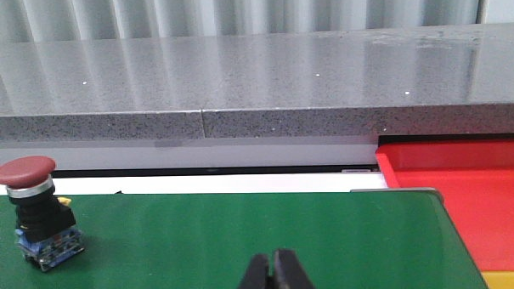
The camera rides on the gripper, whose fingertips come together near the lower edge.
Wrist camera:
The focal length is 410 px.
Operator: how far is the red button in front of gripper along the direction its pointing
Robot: Looks like 162 mm.
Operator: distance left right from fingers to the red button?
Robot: 162 mm to the left to line up with the red button.
